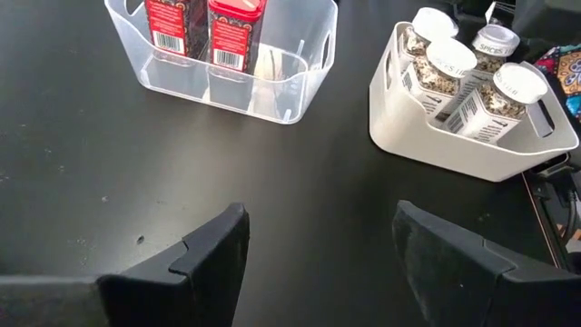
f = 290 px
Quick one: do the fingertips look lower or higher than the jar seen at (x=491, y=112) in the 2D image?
Lower.
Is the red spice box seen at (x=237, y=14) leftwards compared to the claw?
Yes.
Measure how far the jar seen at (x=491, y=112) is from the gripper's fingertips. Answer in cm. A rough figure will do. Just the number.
28
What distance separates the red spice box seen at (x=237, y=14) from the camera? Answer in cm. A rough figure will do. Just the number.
26
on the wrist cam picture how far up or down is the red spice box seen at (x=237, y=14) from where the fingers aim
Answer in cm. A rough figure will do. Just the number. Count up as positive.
9
